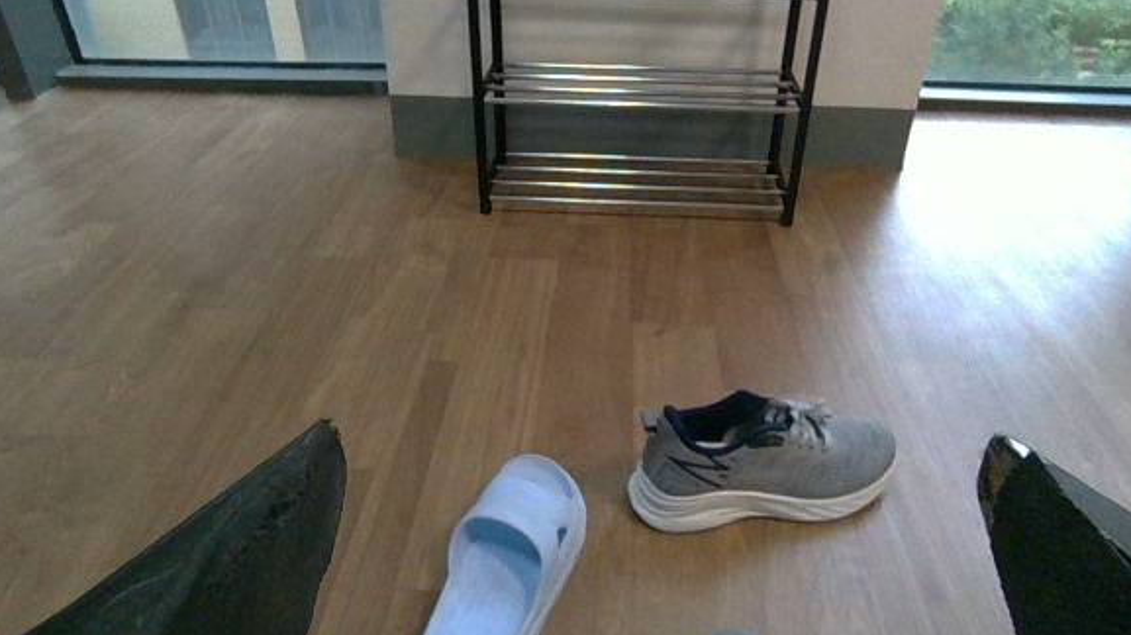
Was the camera aimed too far left to have the shoe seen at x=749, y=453 centred?
Answer:
Yes.
To fix the centring error on the shoe, should the camera be rotated right or left?
Answer:
Right.
